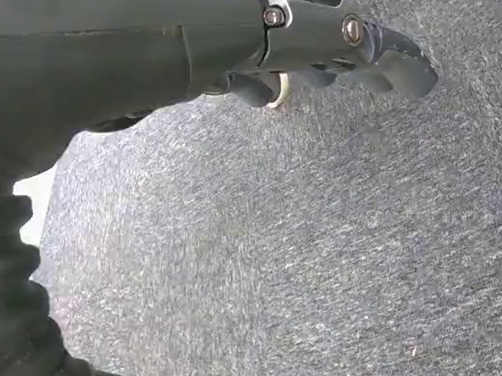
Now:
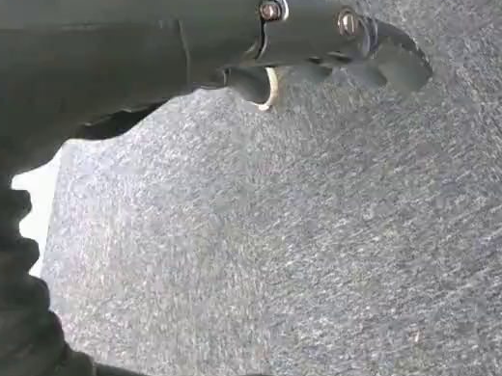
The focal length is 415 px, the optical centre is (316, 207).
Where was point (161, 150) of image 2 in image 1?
[166, 140]
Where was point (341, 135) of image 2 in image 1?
[349, 139]
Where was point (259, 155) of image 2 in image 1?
[265, 153]
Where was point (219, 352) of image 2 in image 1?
[213, 349]
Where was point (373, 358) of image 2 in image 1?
[368, 368]
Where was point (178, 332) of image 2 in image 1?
[172, 325]
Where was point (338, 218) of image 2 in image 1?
[341, 224]
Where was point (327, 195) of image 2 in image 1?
[332, 199]
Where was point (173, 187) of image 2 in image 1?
[175, 178]
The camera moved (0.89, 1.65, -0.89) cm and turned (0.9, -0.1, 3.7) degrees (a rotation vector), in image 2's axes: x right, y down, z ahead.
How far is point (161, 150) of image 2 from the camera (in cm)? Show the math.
Same point in image 1: (166, 140)
Lens distortion: small
Corrected for the turn = (166, 140) rotated by (-0.9, 0.1, -3.7) degrees = (163, 156)
Parallax in y = 156 - 150 = 6 px, too small to triangulate
Depth by eye: about 105.3 cm
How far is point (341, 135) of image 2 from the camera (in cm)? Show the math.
Same point in image 1: (349, 139)
Lens distortion: small
Corrected for the turn = (349, 139) rotated by (-0.9, 0.1, -3.7) degrees = (345, 144)
Parallax in y = 144 - 135 = 9 px, too small to triangulate
Depth by eye: about 72.6 cm
